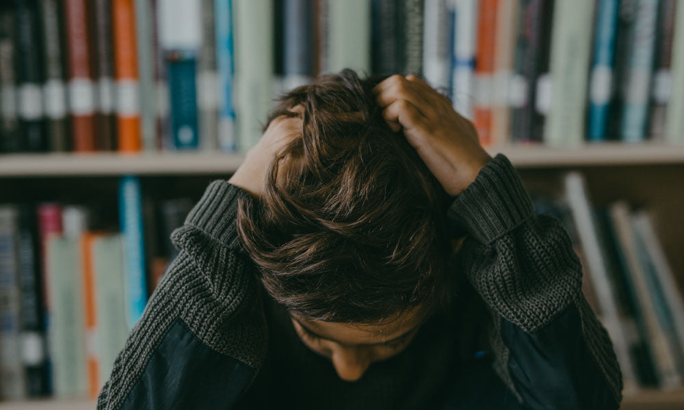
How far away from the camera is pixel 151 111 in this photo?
2.57ft

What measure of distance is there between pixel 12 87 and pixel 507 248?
2.68 feet

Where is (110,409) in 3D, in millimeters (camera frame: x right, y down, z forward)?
(-260, 230, 518)

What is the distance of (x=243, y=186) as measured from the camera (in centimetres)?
52

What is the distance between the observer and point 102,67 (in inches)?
30.5

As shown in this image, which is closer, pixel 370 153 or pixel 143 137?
pixel 370 153

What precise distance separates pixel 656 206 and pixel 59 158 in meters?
1.24

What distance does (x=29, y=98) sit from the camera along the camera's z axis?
77cm

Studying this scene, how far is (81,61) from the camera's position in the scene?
77cm

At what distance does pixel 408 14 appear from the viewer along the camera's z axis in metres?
0.77

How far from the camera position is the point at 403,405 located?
0.67 meters

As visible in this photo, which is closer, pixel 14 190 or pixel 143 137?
pixel 143 137

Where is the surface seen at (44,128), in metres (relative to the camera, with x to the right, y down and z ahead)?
(-0.51, -0.13, 0.79)

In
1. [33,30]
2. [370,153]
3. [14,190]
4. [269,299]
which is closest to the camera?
[370,153]

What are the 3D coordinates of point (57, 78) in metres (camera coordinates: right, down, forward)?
(-0.47, -0.21, 0.77)

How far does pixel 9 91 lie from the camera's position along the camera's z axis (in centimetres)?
77

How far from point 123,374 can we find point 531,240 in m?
0.48

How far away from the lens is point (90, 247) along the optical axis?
829mm

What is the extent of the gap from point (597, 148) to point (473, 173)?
390 mm

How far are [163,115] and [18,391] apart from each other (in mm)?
569

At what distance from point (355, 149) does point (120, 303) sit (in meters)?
0.61

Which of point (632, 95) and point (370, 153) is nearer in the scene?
point (370, 153)

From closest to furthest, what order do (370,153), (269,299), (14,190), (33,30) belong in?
(370,153) < (269,299) < (33,30) < (14,190)
